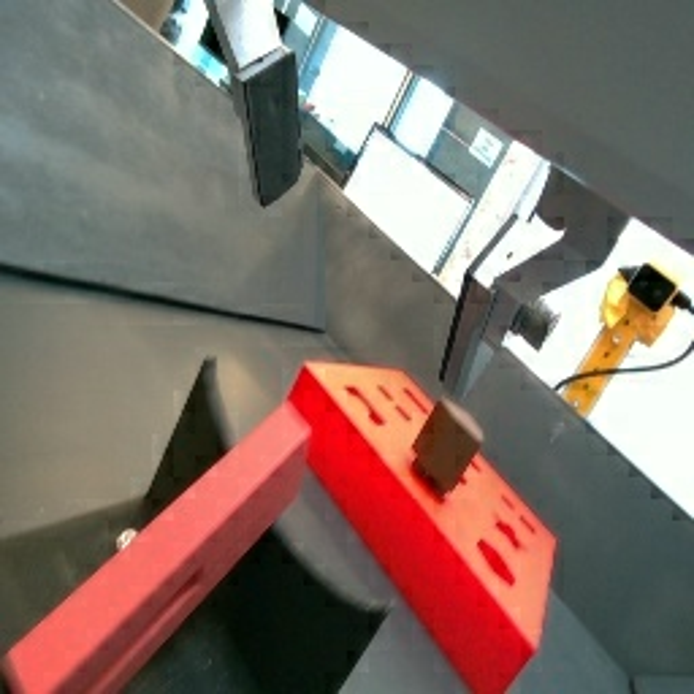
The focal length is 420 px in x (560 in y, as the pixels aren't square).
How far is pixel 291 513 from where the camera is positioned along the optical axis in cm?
30.0

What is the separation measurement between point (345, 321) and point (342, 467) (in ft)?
1.052

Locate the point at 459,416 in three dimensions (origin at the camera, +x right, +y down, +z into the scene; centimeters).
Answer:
(9.5, 4.1, 33.3)

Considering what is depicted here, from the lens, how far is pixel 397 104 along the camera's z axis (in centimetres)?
460.0

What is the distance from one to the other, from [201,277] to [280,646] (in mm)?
319

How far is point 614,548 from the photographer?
49.0 cm

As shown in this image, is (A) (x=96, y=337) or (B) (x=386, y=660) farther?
(A) (x=96, y=337)

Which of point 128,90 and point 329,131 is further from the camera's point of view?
point 329,131

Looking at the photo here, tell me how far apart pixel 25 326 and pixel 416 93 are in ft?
16.439

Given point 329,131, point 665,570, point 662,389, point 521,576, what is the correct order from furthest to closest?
point 329,131 > point 662,389 > point 665,570 > point 521,576

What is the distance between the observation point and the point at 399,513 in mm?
318

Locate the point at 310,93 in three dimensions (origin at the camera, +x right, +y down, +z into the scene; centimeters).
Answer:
(-34.3, -227.2, 503.1)

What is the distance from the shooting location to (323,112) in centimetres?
495.9

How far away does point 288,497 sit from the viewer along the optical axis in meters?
0.183

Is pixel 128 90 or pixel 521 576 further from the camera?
pixel 128 90

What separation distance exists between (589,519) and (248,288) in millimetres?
457

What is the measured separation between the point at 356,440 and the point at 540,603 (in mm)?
167

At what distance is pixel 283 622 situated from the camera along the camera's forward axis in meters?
0.180

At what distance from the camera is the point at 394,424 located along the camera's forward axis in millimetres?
396

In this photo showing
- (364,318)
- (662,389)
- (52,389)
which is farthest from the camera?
(662,389)

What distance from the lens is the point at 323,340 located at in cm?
62.7

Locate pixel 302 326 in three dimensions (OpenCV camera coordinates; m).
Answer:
(-0.053, -0.022, 0.609)

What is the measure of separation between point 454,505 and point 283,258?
0.340 meters
